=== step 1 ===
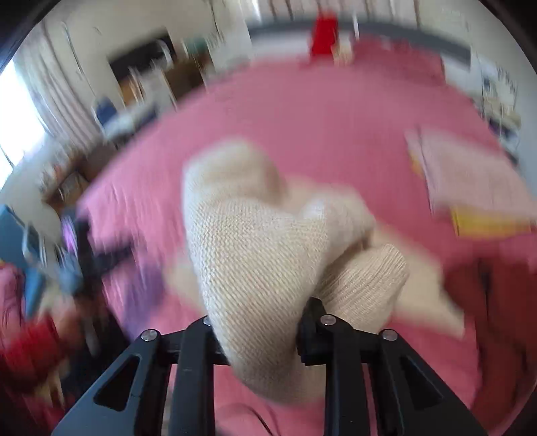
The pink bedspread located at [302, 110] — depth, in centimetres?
50.4 cm.

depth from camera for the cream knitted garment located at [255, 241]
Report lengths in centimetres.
9.4 cm.

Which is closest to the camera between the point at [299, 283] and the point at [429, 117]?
The point at [299, 283].

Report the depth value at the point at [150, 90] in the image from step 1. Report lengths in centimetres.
153.7 cm.

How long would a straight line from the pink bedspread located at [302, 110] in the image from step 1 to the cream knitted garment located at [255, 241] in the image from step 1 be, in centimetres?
53.0 cm.

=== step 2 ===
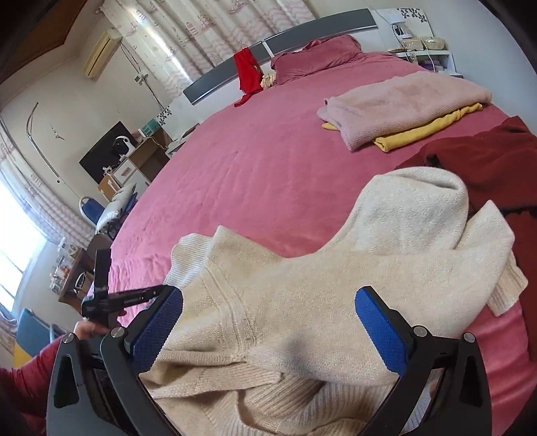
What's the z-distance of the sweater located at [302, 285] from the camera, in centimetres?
22.1 cm.

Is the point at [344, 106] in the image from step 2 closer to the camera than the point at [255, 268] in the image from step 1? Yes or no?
No.

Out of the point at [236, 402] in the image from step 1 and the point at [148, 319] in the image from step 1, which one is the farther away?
The point at [148, 319] in the image from step 1.

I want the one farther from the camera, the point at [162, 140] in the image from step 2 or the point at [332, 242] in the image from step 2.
The point at [162, 140] in the image from step 2.

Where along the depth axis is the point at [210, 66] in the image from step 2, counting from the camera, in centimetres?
157.5 cm.

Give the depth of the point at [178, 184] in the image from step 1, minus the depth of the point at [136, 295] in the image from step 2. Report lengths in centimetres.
14.5 cm.

